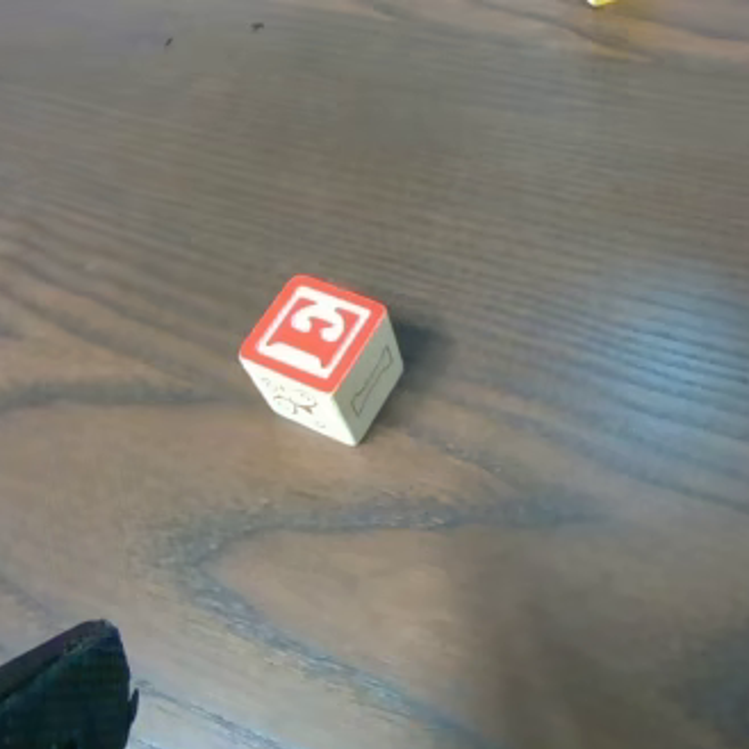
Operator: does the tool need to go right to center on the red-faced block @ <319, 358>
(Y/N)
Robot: N.
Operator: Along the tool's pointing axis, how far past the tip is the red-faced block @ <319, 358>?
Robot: 0.104 m.
